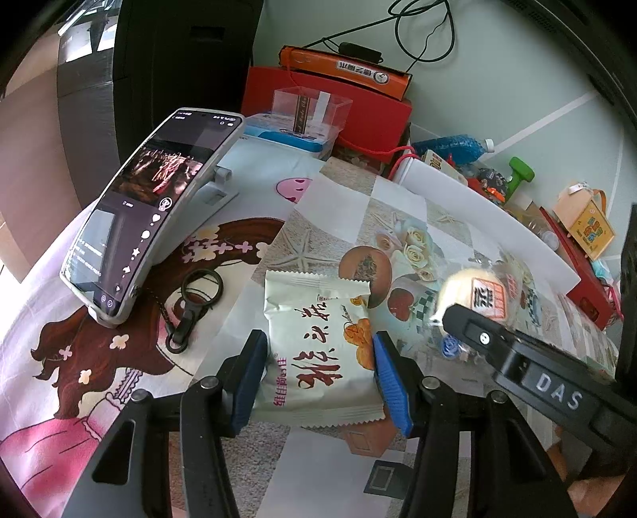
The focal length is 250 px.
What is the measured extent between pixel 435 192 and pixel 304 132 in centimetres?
19.9

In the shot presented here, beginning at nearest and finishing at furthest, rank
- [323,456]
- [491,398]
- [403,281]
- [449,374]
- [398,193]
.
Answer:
1. [491,398]
2. [323,456]
3. [449,374]
4. [403,281]
5. [398,193]

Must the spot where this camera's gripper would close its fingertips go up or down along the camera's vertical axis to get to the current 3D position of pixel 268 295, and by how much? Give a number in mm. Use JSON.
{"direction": "up", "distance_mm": 23}

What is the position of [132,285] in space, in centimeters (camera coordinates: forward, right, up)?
(10.2, -9.7, -0.6)

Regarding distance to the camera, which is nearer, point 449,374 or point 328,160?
point 449,374

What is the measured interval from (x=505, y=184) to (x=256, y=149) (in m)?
0.547

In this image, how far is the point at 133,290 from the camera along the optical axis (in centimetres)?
10.3

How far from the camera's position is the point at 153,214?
11.6 cm

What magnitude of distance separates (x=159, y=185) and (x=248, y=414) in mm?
137

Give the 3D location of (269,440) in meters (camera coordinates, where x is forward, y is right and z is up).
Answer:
(0.089, -0.021, -0.073)

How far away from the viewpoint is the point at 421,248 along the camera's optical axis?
7.92 inches

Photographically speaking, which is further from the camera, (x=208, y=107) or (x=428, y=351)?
(x=208, y=107)

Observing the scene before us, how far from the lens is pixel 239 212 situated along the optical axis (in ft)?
0.594

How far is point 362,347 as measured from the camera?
0.380 ft

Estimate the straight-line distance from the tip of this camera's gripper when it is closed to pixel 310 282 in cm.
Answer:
3.1

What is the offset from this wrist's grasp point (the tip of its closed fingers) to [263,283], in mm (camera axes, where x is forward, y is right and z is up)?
(8, -31, 29)

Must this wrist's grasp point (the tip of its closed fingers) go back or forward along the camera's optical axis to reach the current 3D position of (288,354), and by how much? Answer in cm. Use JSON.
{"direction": "back", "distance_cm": 2.3}

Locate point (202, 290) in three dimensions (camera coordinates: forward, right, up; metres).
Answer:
(0.130, -0.066, -0.009)

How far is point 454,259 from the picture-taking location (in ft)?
0.674

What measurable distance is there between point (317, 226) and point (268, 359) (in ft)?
0.351

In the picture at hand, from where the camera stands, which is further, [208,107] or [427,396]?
[208,107]

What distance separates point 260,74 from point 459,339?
49.1 centimetres

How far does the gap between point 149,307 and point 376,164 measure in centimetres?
37.8

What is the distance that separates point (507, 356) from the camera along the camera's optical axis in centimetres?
8.0

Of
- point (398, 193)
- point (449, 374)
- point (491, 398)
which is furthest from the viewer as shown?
point (398, 193)

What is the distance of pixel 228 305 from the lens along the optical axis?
0.423 feet

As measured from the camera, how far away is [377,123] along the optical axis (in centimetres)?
34.2
